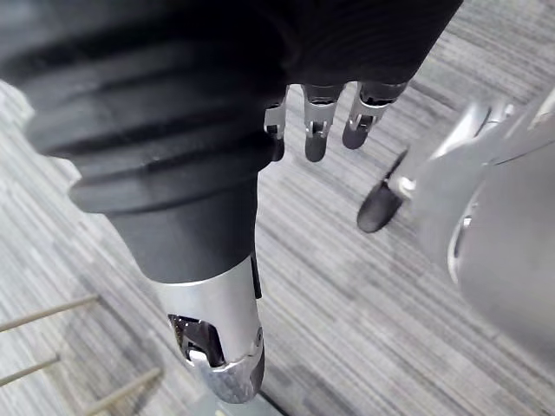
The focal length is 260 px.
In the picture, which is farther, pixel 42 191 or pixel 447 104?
pixel 42 191

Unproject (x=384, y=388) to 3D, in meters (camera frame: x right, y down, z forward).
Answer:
(0.252, 0.382, 0.585)

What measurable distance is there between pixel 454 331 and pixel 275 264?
0.40 metres

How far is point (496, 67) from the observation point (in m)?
0.48

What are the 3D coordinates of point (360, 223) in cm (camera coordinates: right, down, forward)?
(19.3, 1.3, 57.1)

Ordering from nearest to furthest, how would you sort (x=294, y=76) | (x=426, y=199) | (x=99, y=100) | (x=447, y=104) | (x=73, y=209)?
(x=99, y=100) < (x=294, y=76) < (x=426, y=199) < (x=447, y=104) < (x=73, y=209)

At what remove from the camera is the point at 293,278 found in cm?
65.2

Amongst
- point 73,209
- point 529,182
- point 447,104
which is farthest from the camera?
point 73,209

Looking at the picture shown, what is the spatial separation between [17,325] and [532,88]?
4.281ft

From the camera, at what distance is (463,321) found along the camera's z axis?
52.3 centimetres

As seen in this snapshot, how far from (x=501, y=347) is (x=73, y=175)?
129.6 cm

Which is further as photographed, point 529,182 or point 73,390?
point 73,390

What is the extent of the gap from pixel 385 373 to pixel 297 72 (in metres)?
0.69

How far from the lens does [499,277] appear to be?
129 millimetres

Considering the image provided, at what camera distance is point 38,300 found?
1.08 metres

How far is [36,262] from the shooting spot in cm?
106.6

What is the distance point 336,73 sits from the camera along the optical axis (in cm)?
8.0

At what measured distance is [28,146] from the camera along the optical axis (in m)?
1.04

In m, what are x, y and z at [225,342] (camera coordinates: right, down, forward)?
(-0.011, 0.030, 0.063)

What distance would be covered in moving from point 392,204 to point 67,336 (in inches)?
48.73

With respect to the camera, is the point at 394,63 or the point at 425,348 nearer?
the point at 394,63

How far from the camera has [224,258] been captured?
0.06m

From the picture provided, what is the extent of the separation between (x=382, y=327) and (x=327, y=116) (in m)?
0.56
